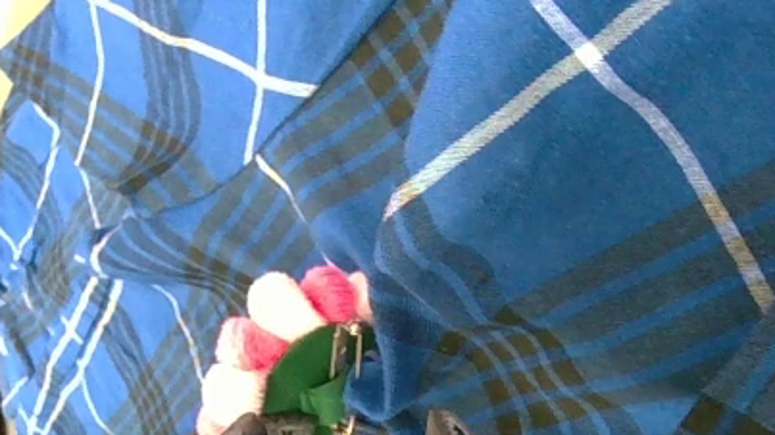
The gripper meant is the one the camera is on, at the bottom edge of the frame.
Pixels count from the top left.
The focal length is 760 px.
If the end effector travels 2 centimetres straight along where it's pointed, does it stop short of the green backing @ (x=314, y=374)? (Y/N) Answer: Y
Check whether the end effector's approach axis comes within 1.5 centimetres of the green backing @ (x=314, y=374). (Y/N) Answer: N
